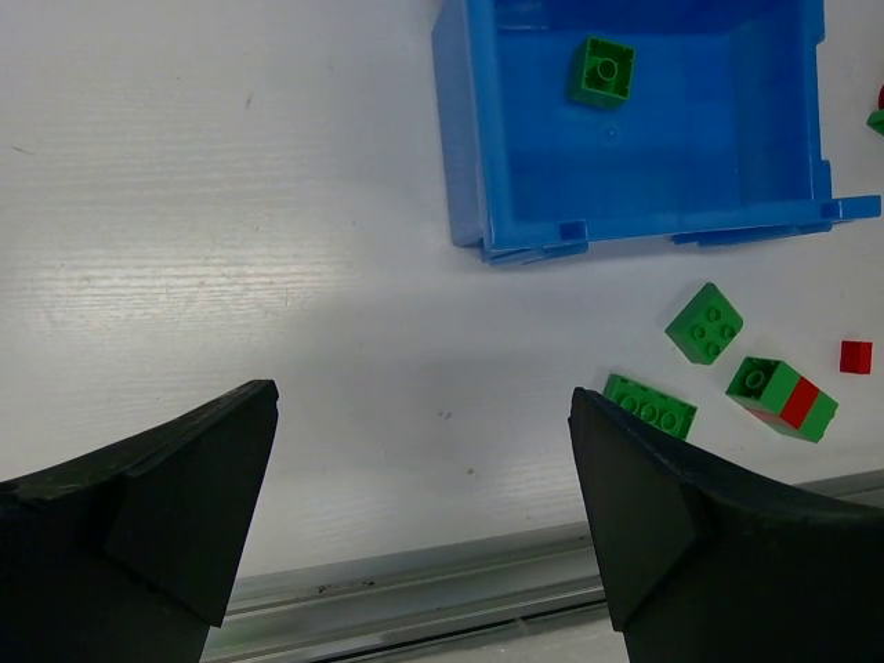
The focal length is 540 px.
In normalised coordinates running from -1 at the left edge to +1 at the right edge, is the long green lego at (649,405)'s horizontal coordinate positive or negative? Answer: positive
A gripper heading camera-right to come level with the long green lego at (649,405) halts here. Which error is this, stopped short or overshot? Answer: stopped short
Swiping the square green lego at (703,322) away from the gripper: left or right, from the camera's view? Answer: right
